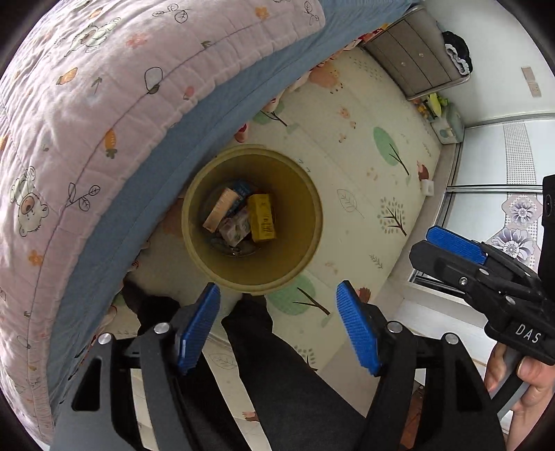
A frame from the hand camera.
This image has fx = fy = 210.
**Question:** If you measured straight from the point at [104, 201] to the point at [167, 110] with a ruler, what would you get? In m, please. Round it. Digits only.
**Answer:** 0.09

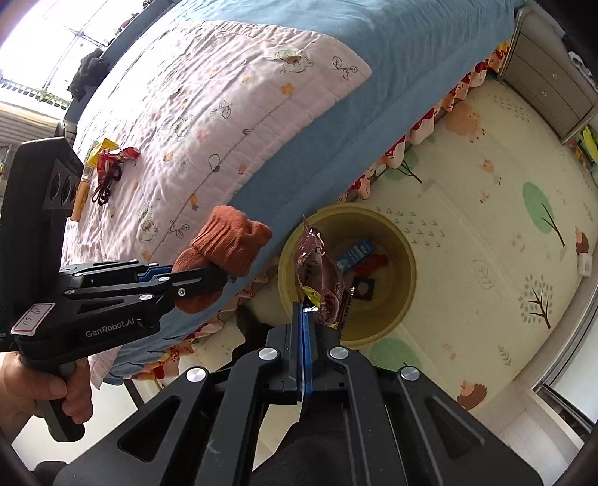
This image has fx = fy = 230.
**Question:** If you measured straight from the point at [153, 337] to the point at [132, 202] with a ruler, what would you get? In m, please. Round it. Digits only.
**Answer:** 0.37

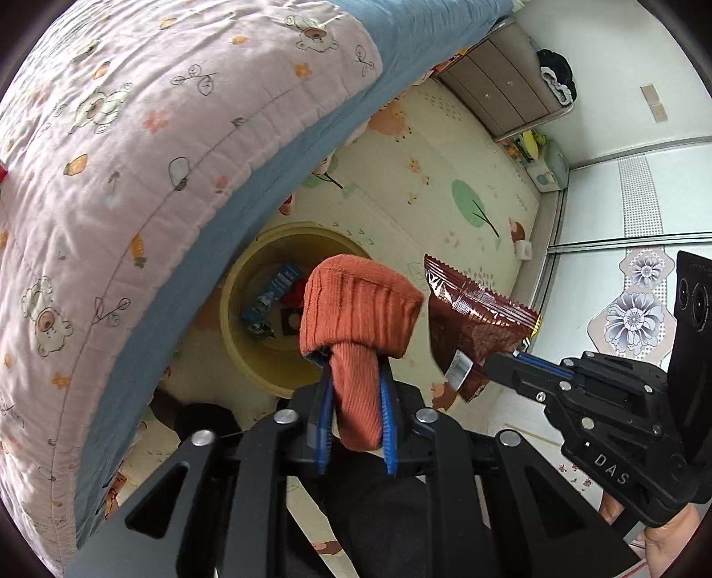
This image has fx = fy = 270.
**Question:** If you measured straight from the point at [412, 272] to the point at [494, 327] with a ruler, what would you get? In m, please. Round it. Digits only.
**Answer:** 0.69

